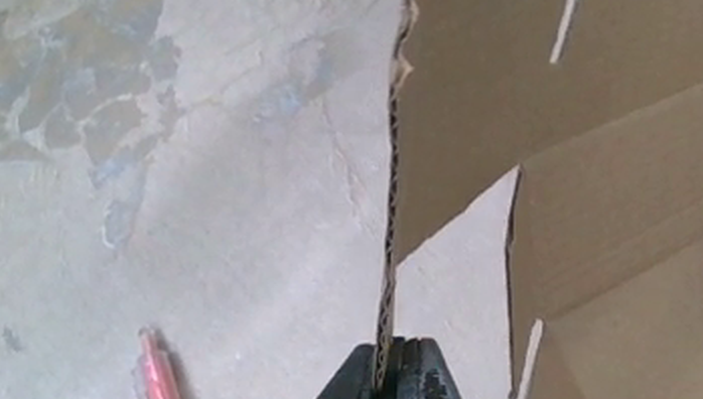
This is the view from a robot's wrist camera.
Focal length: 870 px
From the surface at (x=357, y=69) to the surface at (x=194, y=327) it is 0.124 m.
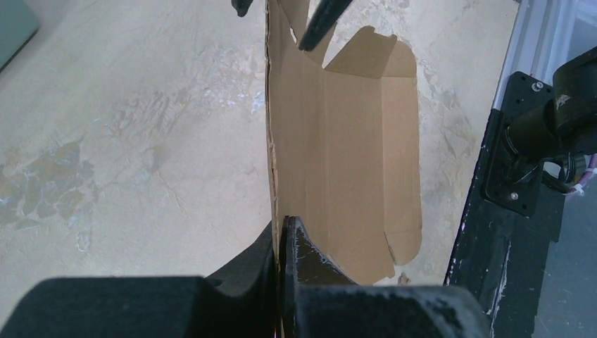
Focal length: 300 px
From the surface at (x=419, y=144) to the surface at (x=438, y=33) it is 0.179 m.
